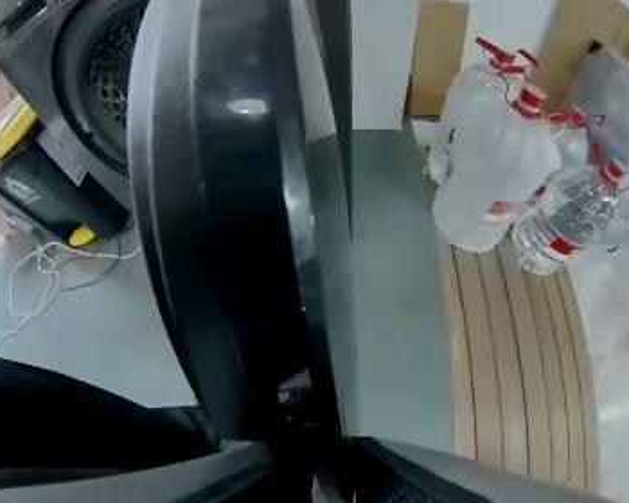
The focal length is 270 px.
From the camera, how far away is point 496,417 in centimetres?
57.1

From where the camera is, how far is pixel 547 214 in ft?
2.387

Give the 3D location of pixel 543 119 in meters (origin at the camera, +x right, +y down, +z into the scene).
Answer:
(0.525, -0.340, 0.507)

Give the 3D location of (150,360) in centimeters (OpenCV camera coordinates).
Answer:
(-49.7, 30.3, 70.0)

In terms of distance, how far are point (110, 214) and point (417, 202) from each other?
43.24 inches

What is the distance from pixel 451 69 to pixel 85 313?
163.1 cm

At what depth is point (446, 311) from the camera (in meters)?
0.690

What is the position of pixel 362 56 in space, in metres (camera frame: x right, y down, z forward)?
(0.144, -0.647, 0.822)

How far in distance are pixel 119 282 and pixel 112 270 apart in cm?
7.2

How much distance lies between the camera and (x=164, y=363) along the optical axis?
0.692 m

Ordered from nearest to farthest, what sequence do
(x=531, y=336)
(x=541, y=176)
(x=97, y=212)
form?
(x=541, y=176) → (x=531, y=336) → (x=97, y=212)

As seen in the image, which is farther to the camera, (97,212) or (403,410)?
(97,212)

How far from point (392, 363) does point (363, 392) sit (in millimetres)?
105

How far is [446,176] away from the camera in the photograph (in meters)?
0.768

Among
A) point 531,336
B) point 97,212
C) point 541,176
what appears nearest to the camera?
point 541,176

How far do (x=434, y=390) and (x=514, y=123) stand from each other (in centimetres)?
68.2

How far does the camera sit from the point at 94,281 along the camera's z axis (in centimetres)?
85.7

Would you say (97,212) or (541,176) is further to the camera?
(97,212)

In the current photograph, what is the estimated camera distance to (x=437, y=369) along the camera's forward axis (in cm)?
61.0

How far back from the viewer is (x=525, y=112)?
51.6 centimetres

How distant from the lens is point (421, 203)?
87.7cm

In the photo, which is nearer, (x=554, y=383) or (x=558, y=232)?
(x=554, y=383)

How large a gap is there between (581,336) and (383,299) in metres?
0.761
